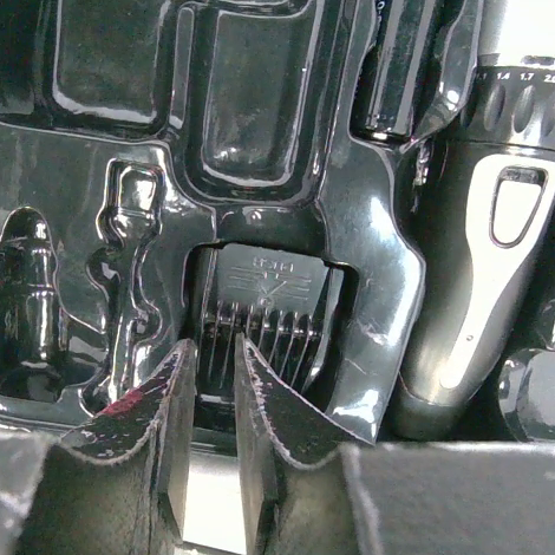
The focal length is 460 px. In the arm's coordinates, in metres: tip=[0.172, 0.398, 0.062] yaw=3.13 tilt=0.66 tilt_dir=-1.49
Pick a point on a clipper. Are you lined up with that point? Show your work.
Clipper: pixel (491, 234)
Where the gripper would land if lowered vertically: (215, 347)
Offset right in the picture ≈ 0.082 m
Offset up in the picture ≈ 0.039 m
Picture right, in the arm's axes = (cos(yaw), sin(yaw)) = (cos(3.13), sin(3.13)) = (-1.000, 0.012)
Picture up, in the arm's axes = (-sin(yaw), cos(yaw)) = (-0.012, -1.000)
Move = offset right × picture right + offset up × picture up = 0.082 × (-1.000, 0.012) + 0.039 × (-0.012, -1.000) = (-0.082, -0.038) m
Goal = tip + move = (0.172, 0.398) + (-0.082, -0.038) = (0.090, 0.360) m
Length of the move = √((-0.082)² + (-0.038)²) = 0.090 m
Lined up (within 0.02 m)? 0.090 ≥ 0.02, so no
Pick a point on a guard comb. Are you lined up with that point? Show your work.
Guard comb: pixel (269, 311)
Where the gripper would land if lowered vertically: (215, 347)
Offset right in the picture ≈ 0.017 m
Offset up in the picture ≈ 0.013 m
Picture right, in the arm's axes = (cos(yaw), sin(yaw)) = (cos(3.13), sin(3.13)) = (-1.000, 0.012)
Picture up, in the arm's axes = (-sin(yaw), cos(yaw)) = (-0.012, -1.000)
Move = offset right × picture right + offset up × picture up = 0.017 × (-1.000, 0.012) + 0.013 × (-0.012, -1.000) = (-0.017, -0.013) m
Goal = tip + move = (0.172, 0.398) + (-0.017, -0.013) = (0.155, 0.385) m
Length of the move = √((-0.017)² + (-0.013)²) = 0.021 m
Lined up (within 0.02 m)? 0.021 ≥ 0.02, so no
